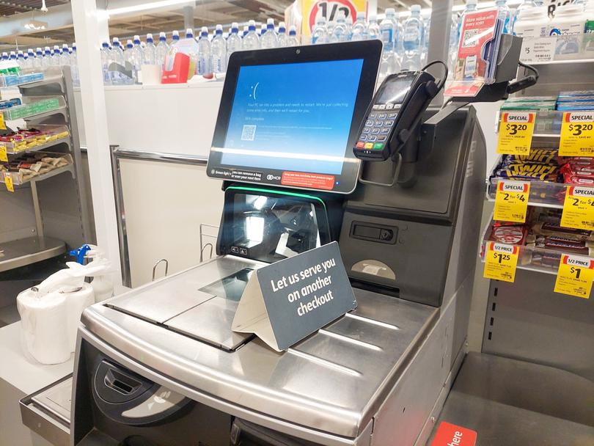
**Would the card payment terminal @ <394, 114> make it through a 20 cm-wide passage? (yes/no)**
Yes.

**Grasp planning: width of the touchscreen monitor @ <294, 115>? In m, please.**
0.359 m.

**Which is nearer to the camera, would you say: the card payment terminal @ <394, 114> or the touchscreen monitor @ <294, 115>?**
The card payment terminal.

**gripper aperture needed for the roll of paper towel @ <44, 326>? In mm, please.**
119 mm.

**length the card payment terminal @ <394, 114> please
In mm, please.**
182 mm.

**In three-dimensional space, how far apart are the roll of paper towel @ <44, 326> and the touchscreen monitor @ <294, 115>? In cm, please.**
82.7 cm.

